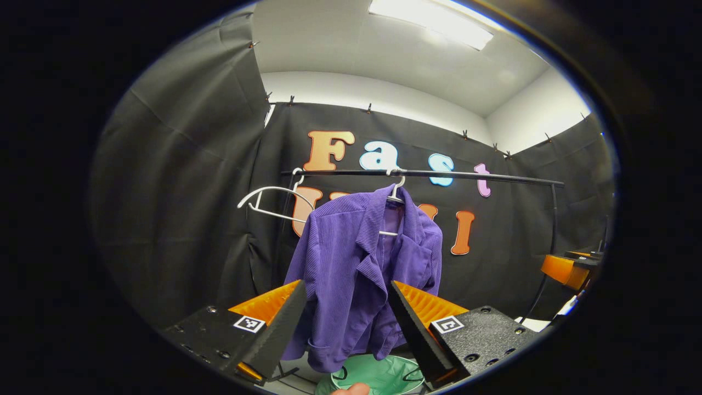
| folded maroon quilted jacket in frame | 0. |
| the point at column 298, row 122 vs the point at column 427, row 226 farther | The point at column 298, row 122. |
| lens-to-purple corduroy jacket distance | 12.5in. |
